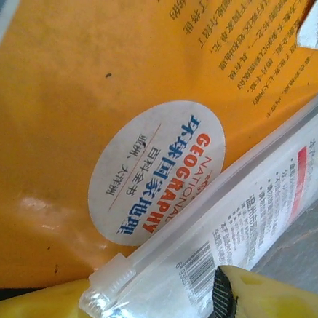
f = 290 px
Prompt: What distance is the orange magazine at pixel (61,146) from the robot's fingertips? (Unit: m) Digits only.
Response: 0.055

